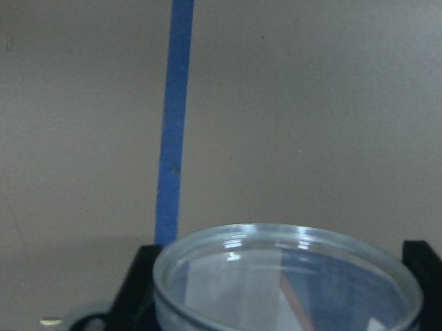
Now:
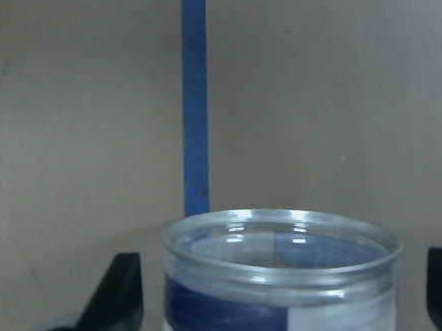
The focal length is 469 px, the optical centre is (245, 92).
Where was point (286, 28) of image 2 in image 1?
[261, 35]
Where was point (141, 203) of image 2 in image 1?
[120, 176]
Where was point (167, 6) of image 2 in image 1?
[159, 5]
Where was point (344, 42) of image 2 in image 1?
[311, 52]
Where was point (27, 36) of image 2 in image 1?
[32, 19]
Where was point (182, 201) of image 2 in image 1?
[156, 177]
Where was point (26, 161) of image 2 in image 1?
[20, 130]
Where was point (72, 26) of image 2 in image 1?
[73, 14]
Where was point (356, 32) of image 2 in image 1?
[322, 45]
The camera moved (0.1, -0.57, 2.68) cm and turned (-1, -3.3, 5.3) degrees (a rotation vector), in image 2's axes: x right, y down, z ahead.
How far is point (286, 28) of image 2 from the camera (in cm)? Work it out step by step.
Match in image 1: (261, 35)
Lens distortion: small
With the camera's turn undone = (261, 35) rotated by (1, 3.3, -5.3) degrees = (282, 24)
Parallax in x = 282 - 286 = -4 px, too small to triangulate
Estimated depth ≈ 19.6 cm
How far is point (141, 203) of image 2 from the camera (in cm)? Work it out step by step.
Match in image 1: (120, 176)
Lens distortion: small
With the camera's turn undone = (120, 176) rotated by (1, 3.3, -5.3) degrees = (157, 176)
Parallax in y = 176 - 203 = -27 px
Pixels from centre = 176 - 92 = 84 px
Depth = (focal length · move down - pixels from centre · move ahead) / parallax = (469 · (-0.57) - 84 · 2.68) / (-27) = (-267.33 - 225.12) / (-27) = -492.45 / (-27) = 18.2 cm
